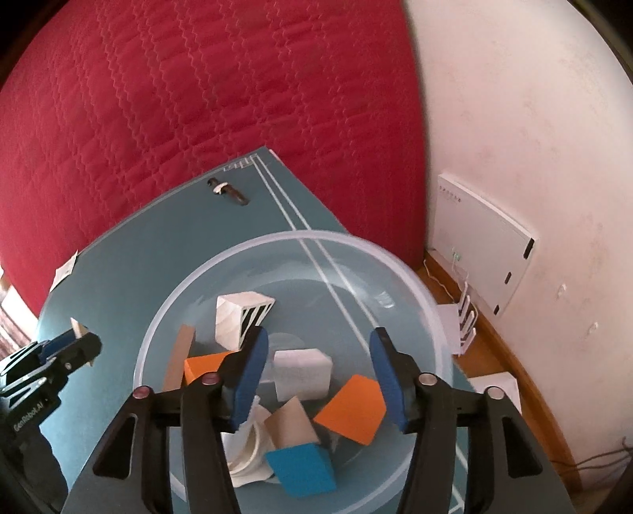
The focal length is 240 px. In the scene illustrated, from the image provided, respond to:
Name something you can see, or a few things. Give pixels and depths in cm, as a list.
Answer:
- red quilted cover (198, 99): 41.6 cm
- white block (302, 373): 13.2 cm
- bowl (221, 257): 21.6 cm

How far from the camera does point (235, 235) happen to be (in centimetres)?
29.9

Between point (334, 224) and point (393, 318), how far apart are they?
5.27 inches

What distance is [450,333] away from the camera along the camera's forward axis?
0.805 meters

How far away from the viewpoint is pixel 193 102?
1.368ft

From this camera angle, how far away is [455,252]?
0.795 m

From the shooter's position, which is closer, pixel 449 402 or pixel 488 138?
pixel 449 402

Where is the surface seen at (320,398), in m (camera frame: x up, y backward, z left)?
(-0.084, -0.143, -0.002)

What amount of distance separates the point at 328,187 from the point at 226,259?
51.9cm

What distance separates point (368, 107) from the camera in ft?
1.818

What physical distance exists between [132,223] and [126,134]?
230mm

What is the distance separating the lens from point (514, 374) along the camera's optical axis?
605mm

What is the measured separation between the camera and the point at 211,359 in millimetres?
157

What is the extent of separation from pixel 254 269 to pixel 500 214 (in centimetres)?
64.4

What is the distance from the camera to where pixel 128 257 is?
345 millimetres

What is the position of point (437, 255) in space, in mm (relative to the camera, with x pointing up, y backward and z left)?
(55, -919, -492)

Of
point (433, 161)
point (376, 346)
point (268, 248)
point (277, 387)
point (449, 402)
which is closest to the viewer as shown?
point (449, 402)
